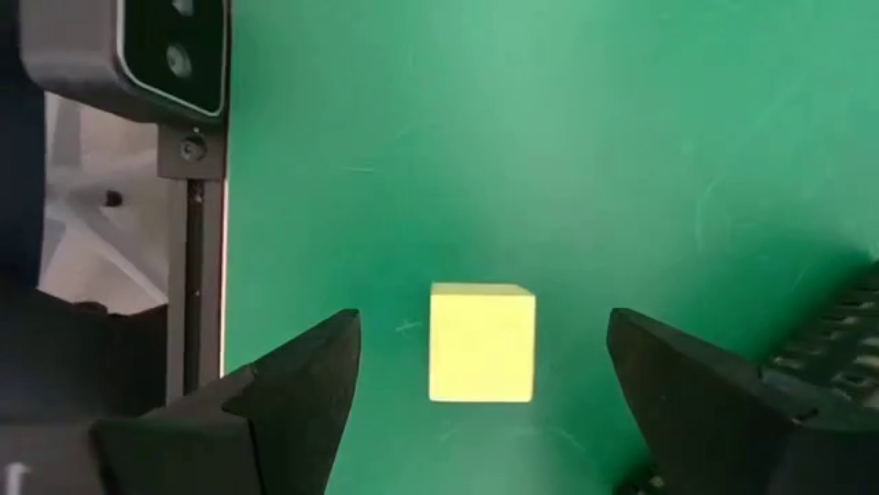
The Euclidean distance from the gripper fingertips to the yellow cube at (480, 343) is 0.021 meters.
